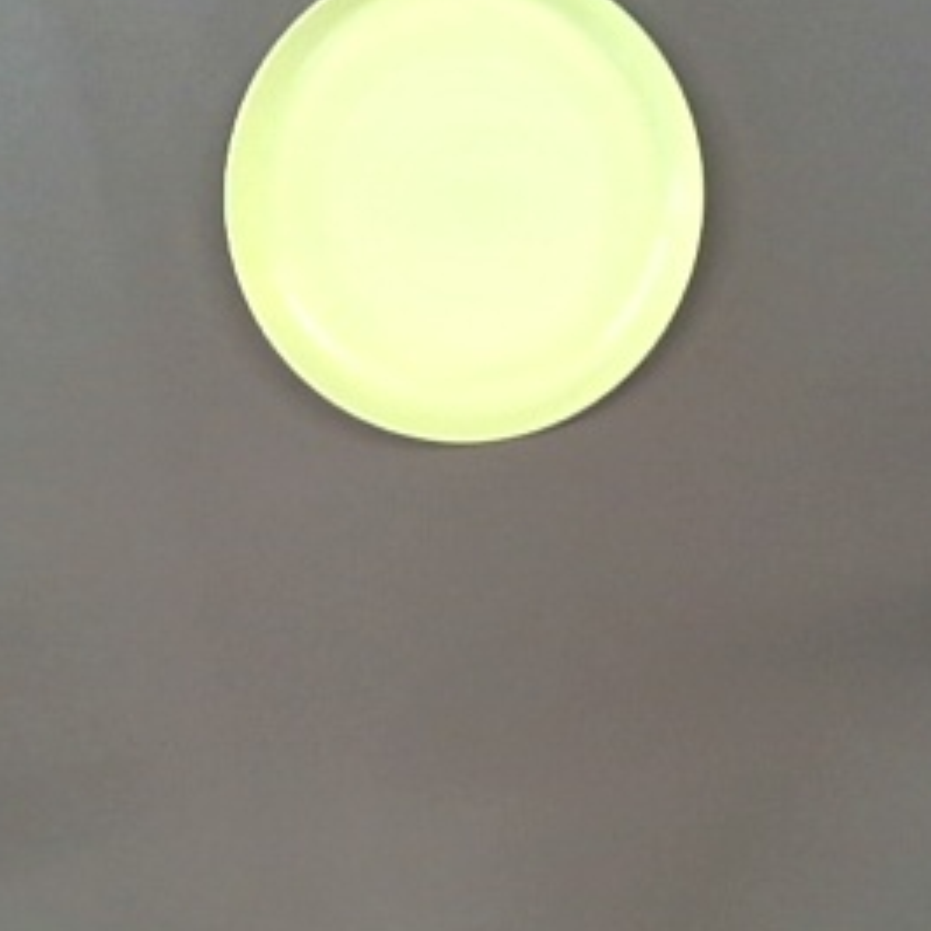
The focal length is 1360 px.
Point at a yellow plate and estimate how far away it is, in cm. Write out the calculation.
Pixel: (463, 194)
Endpoints: (225, 196), (705, 196)
Size in pixels = 705 - 225 = 480 px
Physical size ≈ 18.6 cm
Distance from the camera = focal length · physical size / size in pixels = 1360 · 18.6 / 480 = 52.7 cm
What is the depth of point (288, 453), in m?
0.574
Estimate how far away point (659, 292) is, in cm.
53.8
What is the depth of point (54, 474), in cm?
58.1
